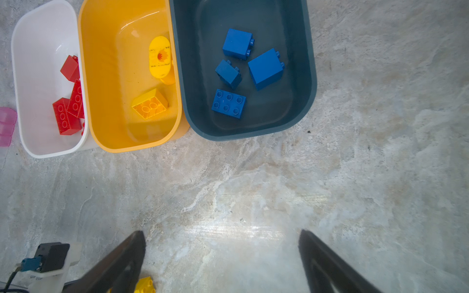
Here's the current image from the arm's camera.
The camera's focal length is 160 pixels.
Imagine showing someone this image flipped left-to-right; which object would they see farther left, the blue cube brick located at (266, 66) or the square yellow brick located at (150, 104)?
The blue cube brick.
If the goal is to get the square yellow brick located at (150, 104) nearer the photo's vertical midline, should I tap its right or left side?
Left.
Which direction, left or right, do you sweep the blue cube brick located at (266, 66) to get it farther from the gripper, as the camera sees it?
Right.
